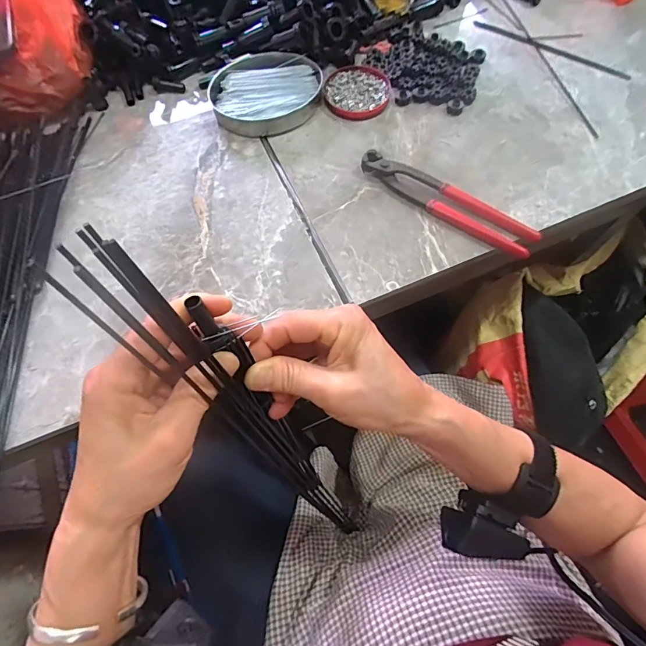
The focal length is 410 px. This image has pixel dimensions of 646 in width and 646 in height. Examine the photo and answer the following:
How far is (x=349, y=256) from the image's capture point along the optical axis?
427 millimetres

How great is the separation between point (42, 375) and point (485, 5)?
0.721m

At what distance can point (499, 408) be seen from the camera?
0.603 meters

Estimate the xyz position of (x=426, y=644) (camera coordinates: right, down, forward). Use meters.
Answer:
(0.084, 0.259, 0.334)

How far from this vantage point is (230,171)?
47.4 cm

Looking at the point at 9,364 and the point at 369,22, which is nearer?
the point at 9,364

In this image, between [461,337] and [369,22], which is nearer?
[369,22]

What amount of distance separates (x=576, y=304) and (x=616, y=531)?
1.690 feet

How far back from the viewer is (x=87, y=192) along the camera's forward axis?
462 millimetres

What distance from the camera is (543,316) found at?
1.938ft

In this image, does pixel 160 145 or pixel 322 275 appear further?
pixel 160 145

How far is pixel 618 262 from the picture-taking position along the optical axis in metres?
0.724

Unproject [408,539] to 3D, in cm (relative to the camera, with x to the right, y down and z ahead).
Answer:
(9.0, 22.8, 43.6)

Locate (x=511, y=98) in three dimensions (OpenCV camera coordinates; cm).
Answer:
(22.9, -27.3, 50.2)

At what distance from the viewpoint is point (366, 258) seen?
1.397 ft

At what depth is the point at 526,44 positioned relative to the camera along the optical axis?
0.535 metres

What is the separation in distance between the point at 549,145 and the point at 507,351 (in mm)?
281

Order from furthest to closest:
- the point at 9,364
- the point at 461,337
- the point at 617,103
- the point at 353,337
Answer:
the point at 461,337
the point at 617,103
the point at 9,364
the point at 353,337

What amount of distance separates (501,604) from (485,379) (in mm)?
326

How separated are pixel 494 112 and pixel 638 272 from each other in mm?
400

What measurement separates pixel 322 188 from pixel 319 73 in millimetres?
160

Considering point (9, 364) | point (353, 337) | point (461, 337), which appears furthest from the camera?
point (461, 337)

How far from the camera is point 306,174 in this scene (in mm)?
471
